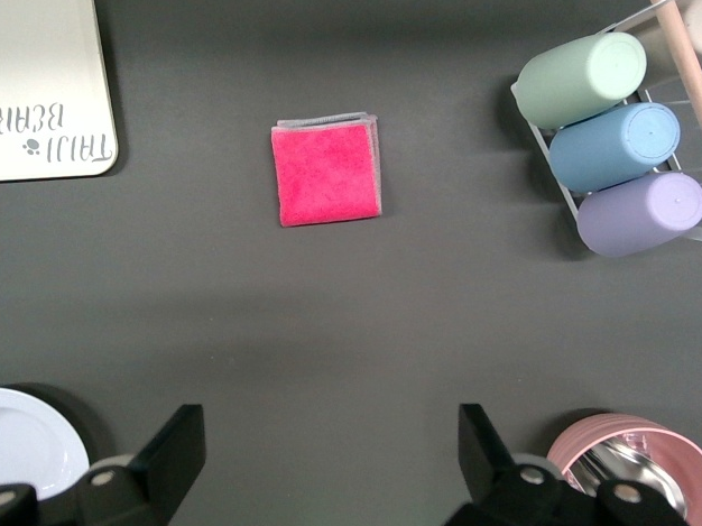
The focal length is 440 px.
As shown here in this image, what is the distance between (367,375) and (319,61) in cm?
39.0

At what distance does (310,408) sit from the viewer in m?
0.581

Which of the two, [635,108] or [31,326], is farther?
[31,326]

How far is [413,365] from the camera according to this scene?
566 mm

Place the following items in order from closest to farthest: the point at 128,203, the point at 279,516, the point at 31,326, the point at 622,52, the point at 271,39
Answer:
the point at 622,52 → the point at 271,39 → the point at 128,203 → the point at 31,326 → the point at 279,516

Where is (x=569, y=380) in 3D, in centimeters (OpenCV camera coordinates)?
(28.8, 15.5, 56.6)

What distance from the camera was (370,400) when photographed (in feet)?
1.893

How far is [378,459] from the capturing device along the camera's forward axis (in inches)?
23.35

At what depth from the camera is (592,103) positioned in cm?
37.0

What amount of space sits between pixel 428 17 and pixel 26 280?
0.591 metres

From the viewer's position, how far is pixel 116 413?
58.9 centimetres

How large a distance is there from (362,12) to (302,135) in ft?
0.499

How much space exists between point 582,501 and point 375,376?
480 millimetres

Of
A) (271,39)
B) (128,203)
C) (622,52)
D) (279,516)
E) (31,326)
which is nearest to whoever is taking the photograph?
(622,52)

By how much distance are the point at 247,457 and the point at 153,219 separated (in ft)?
1.130

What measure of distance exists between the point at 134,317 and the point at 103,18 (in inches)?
14.04

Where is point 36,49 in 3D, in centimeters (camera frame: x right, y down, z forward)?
(-36.3, -24.6, 49.9)

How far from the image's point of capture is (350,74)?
0.499m

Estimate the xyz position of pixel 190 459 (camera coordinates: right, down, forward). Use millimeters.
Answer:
(-52, 63, 138)

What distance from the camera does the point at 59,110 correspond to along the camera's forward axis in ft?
1.675

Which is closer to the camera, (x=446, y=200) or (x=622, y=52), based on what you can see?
(x=622, y=52)

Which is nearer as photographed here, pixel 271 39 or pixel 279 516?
pixel 271 39

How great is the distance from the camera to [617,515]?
0.289 feet
